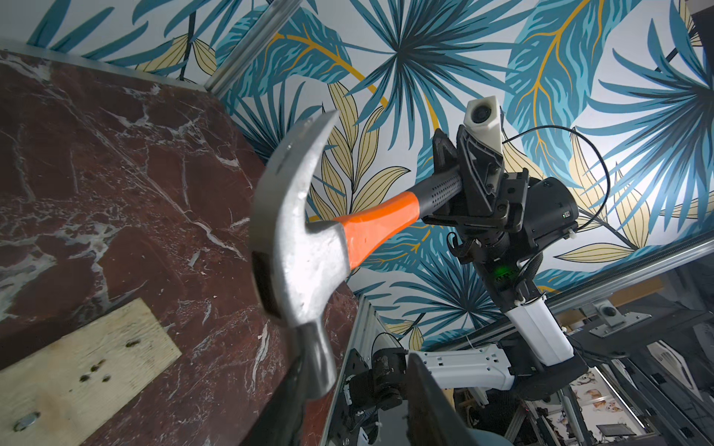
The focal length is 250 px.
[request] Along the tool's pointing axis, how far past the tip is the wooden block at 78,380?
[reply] 7.5 cm
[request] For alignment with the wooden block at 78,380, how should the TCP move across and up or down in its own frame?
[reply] 24.4 cm to the left, 12.7 cm down
